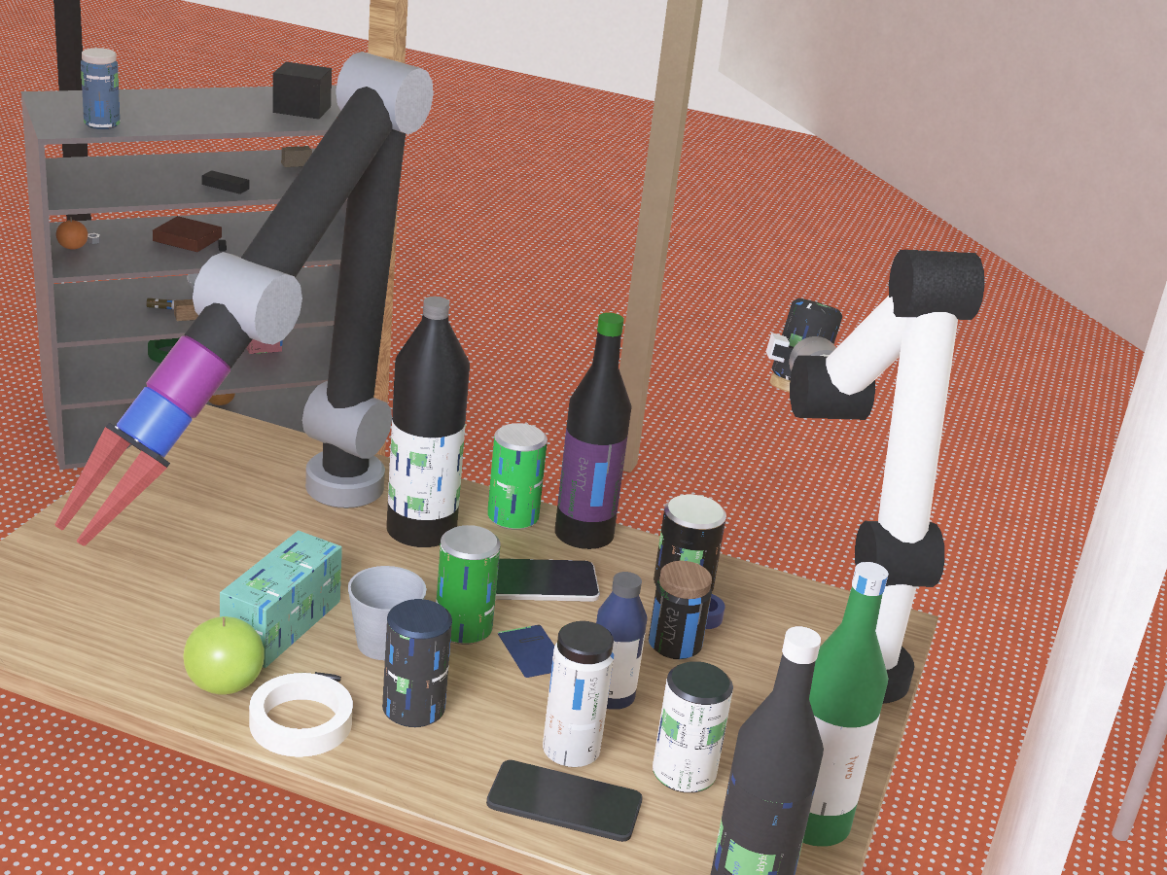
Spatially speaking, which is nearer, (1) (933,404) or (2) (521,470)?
(1) (933,404)

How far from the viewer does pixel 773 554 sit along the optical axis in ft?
11.104

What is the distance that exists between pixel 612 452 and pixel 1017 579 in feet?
5.847

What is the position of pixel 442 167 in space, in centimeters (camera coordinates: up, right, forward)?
(90.8, -47.3, 526.7)

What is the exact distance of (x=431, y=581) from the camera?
1.859 metres

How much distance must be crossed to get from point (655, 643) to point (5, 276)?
2.981 meters

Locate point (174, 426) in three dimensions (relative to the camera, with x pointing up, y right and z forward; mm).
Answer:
(11, -415, 1591)

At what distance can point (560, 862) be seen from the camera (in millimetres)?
1481

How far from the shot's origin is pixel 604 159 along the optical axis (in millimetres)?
5508

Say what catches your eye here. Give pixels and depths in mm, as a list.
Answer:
- bottle [595,445]: 1883 mm

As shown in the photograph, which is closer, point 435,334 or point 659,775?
point 659,775

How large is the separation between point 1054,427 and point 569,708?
9.208 feet

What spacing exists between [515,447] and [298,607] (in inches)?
13.88

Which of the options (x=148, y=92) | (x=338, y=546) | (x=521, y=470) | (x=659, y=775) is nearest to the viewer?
(x=659, y=775)

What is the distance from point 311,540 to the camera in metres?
1.770

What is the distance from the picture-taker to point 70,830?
246.7cm

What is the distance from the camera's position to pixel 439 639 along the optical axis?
5.174ft

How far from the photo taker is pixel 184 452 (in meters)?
2.055
